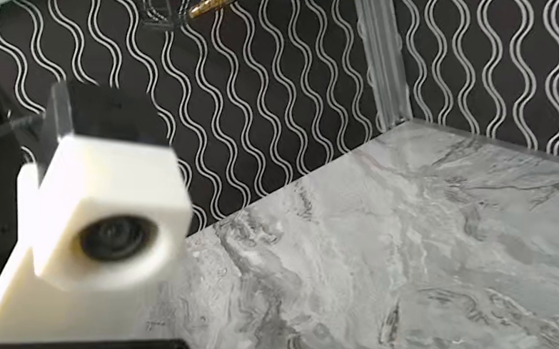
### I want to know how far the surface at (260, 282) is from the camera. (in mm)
The distance between the lens and the surface at (260, 282) is 571 millimeters.

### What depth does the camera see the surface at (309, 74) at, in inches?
The camera sees the surface at (309, 74) at a depth of 31.6 inches.

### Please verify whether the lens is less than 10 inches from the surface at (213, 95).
No

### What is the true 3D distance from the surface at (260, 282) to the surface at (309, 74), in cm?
The actual distance between the surface at (260, 282) and the surface at (309, 74) is close to 36.1 centimeters.

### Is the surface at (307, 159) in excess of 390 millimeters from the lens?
Yes

